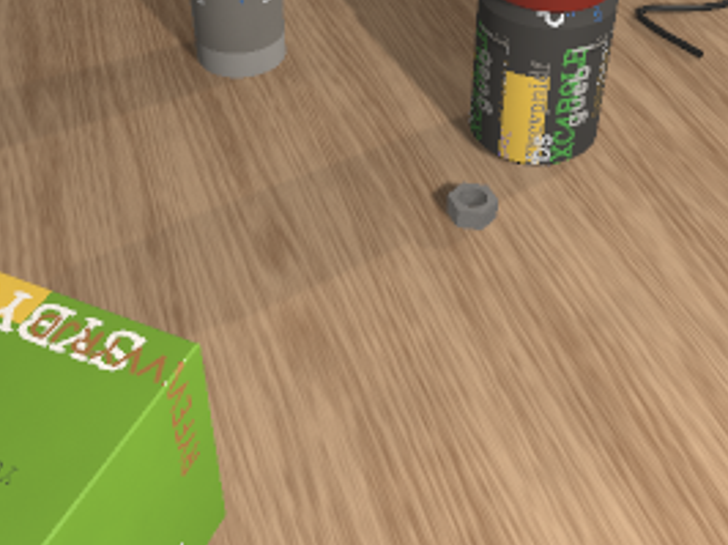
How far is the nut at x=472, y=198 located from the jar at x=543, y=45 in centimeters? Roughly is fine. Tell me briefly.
8 cm or so.
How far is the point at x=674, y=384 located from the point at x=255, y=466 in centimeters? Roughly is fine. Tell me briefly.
16 cm or so.
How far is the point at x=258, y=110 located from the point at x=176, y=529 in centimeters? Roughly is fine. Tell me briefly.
25 cm or so.
